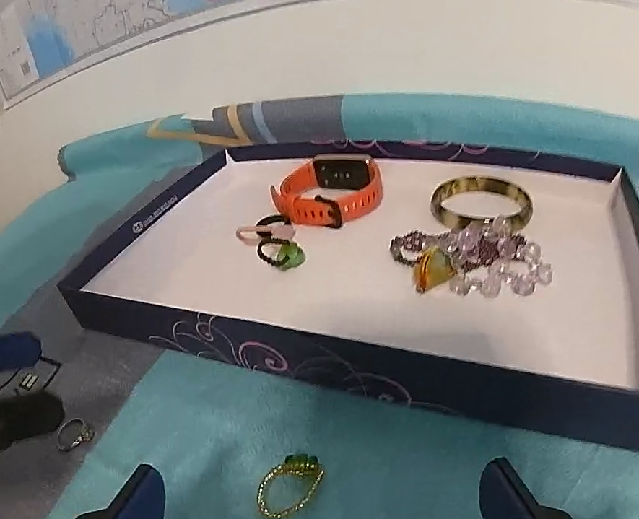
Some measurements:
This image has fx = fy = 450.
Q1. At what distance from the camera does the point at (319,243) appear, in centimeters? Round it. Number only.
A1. 26

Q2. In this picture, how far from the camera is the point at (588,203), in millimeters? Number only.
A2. 248

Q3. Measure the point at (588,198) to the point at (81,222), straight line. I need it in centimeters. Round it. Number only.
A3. 42

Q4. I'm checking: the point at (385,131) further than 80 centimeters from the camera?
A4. No.

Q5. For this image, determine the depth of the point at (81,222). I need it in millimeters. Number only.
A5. 385

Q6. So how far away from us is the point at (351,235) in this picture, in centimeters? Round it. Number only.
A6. 26

